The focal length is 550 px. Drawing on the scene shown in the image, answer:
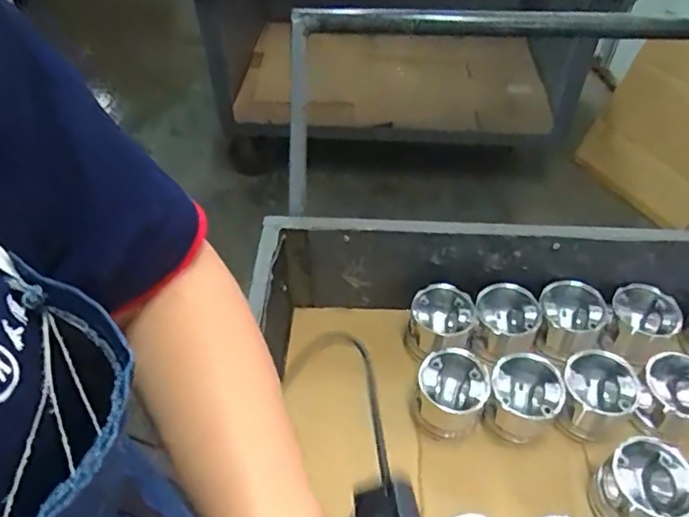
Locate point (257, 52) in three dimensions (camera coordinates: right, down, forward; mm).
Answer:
(-322, -766, 2042)

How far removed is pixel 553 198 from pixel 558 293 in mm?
978

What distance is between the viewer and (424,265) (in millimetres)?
857

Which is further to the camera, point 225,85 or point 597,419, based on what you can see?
point 225,85

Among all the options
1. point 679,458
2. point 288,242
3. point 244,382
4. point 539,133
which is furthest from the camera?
point 539,133

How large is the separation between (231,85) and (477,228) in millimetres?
1190

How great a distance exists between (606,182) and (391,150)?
0.650 metres

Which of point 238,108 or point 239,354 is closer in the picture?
point 239,354

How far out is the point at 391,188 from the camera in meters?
1.719

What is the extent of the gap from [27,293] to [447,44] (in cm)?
201.5

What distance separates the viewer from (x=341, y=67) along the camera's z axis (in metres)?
1.920

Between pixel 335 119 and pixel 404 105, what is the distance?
0.358m

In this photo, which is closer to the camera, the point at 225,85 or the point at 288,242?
the point at 288,242

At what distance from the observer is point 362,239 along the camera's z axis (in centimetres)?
81.7

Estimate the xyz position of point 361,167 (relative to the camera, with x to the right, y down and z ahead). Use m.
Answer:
(0.054, -0.282, 1.708)

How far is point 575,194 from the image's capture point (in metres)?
1.711

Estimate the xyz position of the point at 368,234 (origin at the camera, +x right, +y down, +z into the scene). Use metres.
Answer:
(0.035, -0.035, 0.809)

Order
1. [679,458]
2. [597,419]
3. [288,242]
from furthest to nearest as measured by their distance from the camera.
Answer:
1. [288,242]
2. [597,419]
3. [679,458]

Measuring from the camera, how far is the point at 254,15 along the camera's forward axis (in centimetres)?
160.9

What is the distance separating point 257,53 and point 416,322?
156.0 cm

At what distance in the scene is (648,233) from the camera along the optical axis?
773 millimetres

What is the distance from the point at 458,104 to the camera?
5.987 feet

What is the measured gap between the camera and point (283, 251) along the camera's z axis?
0.855 m
